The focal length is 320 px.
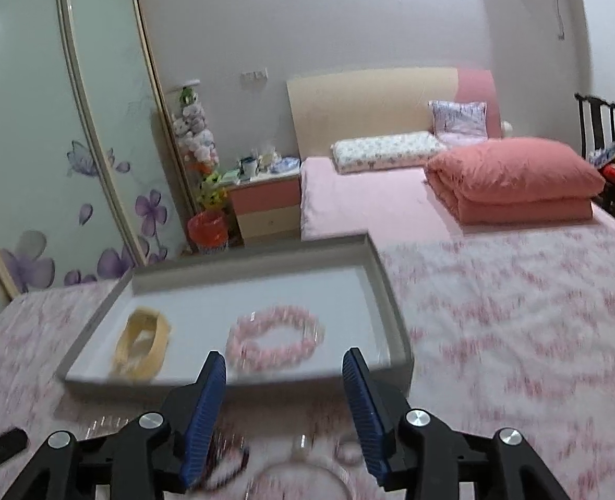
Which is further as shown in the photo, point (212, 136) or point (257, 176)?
point (212, 136)

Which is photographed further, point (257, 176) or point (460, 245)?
point (257, 176)

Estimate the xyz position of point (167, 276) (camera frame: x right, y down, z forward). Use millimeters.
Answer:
(-185, 34, 399)

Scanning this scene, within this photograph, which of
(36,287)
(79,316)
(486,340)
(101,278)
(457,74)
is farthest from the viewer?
(457,74)

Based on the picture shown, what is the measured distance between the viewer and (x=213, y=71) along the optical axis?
1.90 m

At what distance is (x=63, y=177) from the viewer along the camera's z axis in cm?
106.6

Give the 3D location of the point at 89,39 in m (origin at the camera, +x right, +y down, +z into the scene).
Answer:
(-1.113, -1.162, 1.141)

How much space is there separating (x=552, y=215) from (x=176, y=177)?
2.24 meters

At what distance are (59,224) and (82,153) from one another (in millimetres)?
389

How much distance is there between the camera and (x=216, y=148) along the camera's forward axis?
214.2 centimetres

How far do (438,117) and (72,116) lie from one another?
2078 mm

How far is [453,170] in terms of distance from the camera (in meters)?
1.11

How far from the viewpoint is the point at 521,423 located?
164mm

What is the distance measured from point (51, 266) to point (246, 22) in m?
1.87

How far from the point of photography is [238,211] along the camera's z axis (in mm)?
2002

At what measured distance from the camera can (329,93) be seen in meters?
1.92

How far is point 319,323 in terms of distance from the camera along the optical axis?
0.29 metres

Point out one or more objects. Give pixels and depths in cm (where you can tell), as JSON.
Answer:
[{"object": "small ring", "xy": [348, 452]}, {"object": "grey tray", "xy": [233, 382]}, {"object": "dark bead bracelet", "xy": [228, 465]}, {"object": "pink bead bracelet", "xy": [275, 337]}, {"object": "folded pink quilt", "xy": [515, 189], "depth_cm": 94.0}, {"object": "yellow watch", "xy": [142, 345]}]
